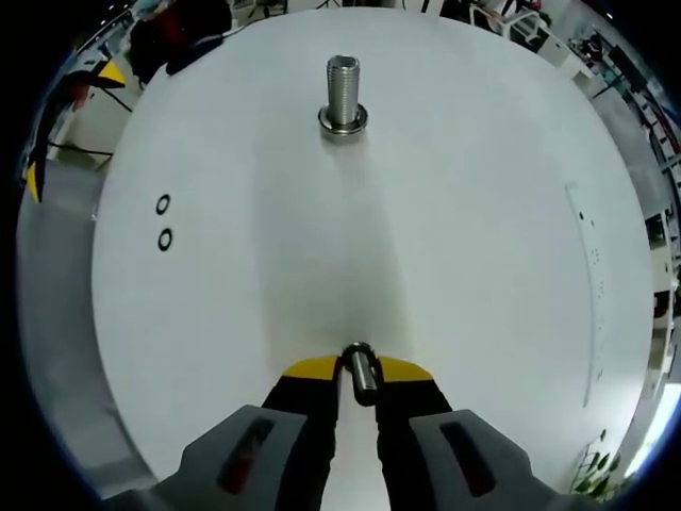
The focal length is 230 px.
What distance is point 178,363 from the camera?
12.5 centimetres

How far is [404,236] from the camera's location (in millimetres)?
144

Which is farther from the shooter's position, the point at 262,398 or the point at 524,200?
the point at 524,200

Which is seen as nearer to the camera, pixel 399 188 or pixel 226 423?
pixel 226 423

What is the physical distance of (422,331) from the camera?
0.134m

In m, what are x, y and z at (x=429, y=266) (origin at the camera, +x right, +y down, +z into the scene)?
(0.053, 0.004, 0.141)

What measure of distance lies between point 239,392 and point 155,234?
146 millimetres

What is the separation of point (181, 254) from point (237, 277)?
5.7 cm

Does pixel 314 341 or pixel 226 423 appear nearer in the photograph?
pixel 226 423

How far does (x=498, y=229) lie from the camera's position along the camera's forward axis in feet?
0.482

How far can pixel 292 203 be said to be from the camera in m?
0.146

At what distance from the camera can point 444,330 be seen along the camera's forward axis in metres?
0.134

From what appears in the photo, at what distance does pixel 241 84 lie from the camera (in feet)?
0.556

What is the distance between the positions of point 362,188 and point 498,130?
16.9cm

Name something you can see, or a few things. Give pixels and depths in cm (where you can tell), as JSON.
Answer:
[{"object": "small bolt", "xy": [363, 375]}, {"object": "large bolt", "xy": [343, 97], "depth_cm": 11.3}]

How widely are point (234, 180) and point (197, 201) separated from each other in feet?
0.119

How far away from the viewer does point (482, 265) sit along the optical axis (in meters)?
0.142

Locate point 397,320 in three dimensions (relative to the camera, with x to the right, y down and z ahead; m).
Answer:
(0.030, 0.037, 0.135)
